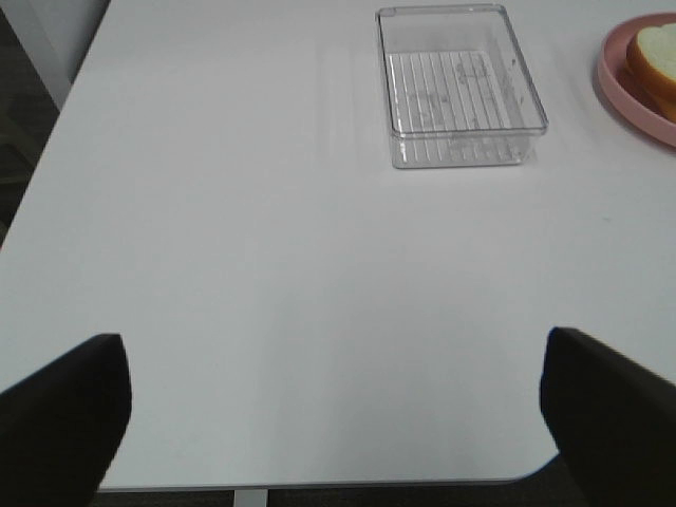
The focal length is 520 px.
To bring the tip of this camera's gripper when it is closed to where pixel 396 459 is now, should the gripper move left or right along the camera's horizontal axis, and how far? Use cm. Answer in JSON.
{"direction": "right", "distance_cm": 3.8}

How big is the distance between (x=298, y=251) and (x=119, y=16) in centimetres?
40.1

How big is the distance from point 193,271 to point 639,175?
1.297 feet

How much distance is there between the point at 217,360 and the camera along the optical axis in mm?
365

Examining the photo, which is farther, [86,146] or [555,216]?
[86,146]

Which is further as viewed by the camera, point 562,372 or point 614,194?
point 614,194

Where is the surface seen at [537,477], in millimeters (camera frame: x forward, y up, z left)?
(327, -154, -125)

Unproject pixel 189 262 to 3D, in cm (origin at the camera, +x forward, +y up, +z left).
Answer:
(41.5, -2.6, 11.6)

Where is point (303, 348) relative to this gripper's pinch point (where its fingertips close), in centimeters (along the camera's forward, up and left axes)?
(24.9, -5.2, 2.3)

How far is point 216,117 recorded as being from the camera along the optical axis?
0.515 metres

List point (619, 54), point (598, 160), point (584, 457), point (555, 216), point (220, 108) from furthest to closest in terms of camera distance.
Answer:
point (619, 54)
point (220, 108)
point (598, 160)
point (555, 216)
point (584, 457)

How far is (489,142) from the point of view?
451mm

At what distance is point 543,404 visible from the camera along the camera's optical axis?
0.400 ft

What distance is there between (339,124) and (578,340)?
0.424 metres

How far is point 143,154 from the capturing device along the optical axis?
1.592 ft

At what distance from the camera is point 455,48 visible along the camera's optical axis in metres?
0.580

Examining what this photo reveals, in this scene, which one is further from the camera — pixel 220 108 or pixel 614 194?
pixel 220 108

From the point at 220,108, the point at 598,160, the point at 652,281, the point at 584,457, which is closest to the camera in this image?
the point at 584,457

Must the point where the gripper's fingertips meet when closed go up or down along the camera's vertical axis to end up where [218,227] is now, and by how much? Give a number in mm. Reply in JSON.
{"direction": "up", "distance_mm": 34}

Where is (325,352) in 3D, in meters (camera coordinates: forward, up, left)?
(0.368, -0.086, 0.007)

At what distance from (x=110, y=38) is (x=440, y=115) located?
380mm

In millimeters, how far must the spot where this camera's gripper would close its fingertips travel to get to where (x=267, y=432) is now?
240

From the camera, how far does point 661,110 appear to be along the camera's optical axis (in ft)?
1.667

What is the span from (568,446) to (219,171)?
406 mm

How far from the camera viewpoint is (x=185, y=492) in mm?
324

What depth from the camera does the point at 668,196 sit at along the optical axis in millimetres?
455
